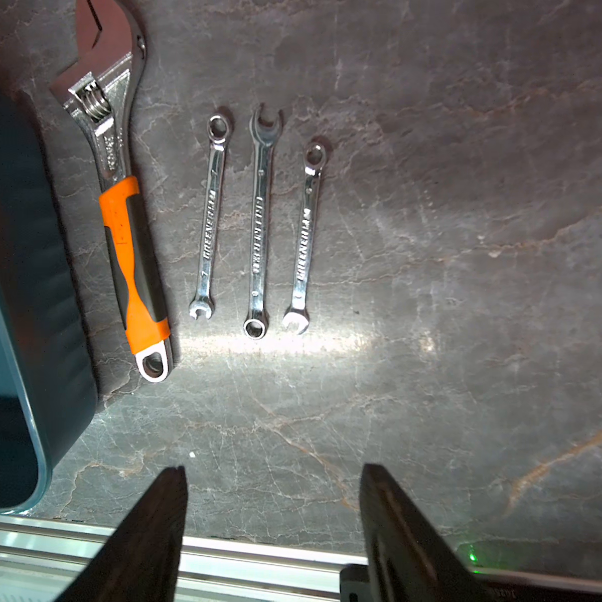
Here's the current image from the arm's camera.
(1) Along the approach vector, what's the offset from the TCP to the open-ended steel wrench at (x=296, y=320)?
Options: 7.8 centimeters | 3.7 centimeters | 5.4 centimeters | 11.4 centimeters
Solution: 11.4 centimeters
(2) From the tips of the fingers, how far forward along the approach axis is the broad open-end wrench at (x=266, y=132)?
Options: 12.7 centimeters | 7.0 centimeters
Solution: 12.7 centimeters
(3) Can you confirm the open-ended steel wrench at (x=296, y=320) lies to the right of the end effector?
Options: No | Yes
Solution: Yes
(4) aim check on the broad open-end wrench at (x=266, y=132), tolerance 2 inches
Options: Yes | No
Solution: No
